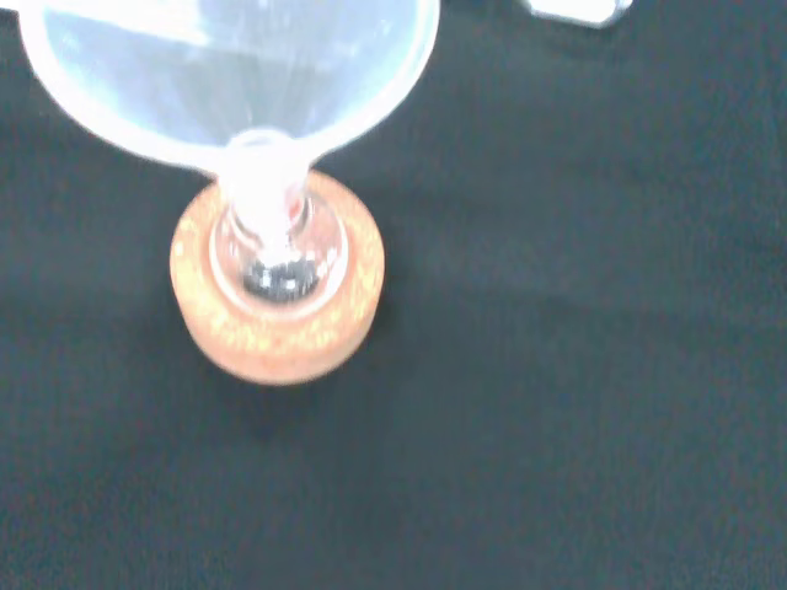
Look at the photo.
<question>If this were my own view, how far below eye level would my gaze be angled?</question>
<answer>66 degrees</answer>
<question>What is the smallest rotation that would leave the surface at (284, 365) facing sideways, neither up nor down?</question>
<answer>6 degrees</answer>
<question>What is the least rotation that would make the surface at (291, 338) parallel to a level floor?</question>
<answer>8 degrees</answer>
